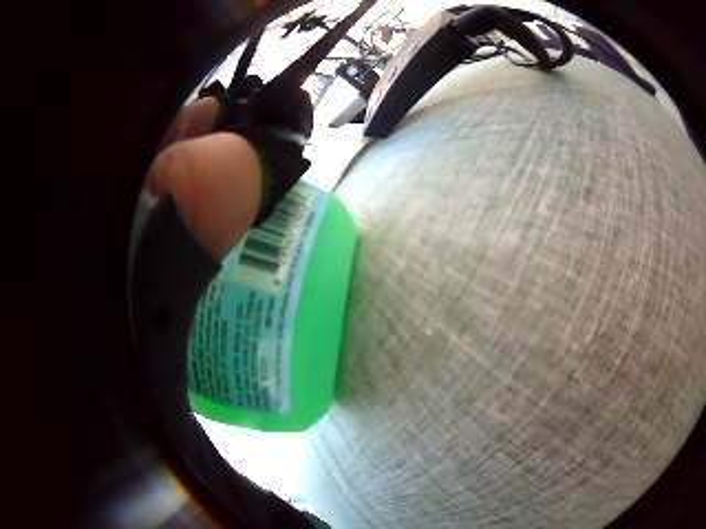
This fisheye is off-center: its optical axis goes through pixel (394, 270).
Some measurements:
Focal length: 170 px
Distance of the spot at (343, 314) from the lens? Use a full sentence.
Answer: In camera coordinates, the spot at (343, 314) has a depth of 57 mm.
